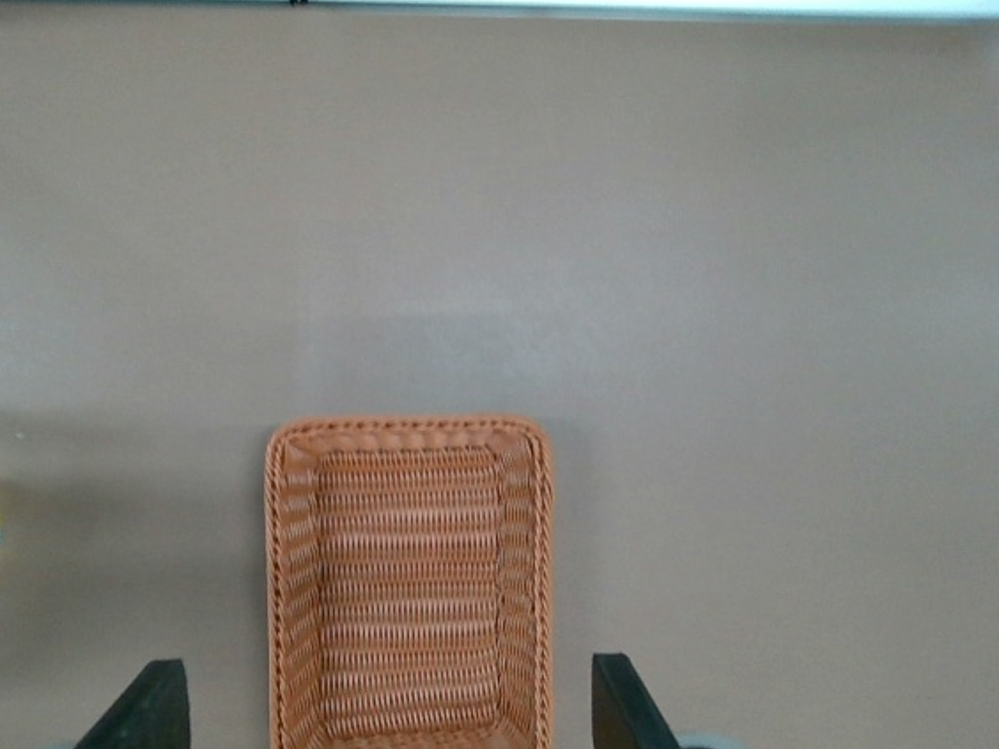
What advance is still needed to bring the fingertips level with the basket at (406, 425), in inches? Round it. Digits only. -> 17
